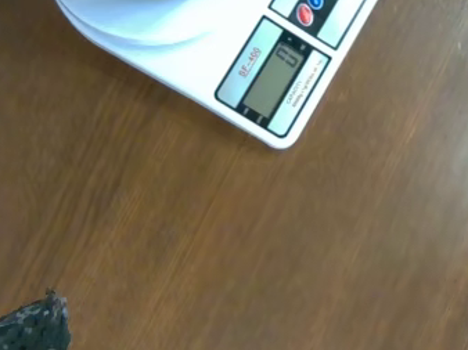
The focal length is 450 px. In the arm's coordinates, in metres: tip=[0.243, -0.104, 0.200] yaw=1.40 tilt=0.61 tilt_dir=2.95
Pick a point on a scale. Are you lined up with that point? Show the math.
Scale: at (243, 36)
Spot straight below the gripper: (277, 270)
Offset right in the picture ≈ -0.026 m
Offset up in the picture ≈ 0.155 m
Picture right, in the arm's axes = (cos(yaw), sin(yaw)) = (cos(1.40), sin(1.40)) = (0.170, 0.985)
Picture up, in the arm's axes = (-sin(yaw), cos(yaw)) = (-0.985, 0.170)
Move = offset right * picture right + offset up * picture up = -0.026 * (0.170, 0.985) + 0.155 * (-0.985, 0.170) = (-0.157, 0.001) m
Target = tip + move = (0.243, -0.104) + (-0.157, 0.001) = (0.086, -0.103) m
Distance to move = sqrt((-0.157)^2 + 0.001^2) = 0.157 m
Lined up (within 0.02 m)? 0.157 >= 0.02, so no
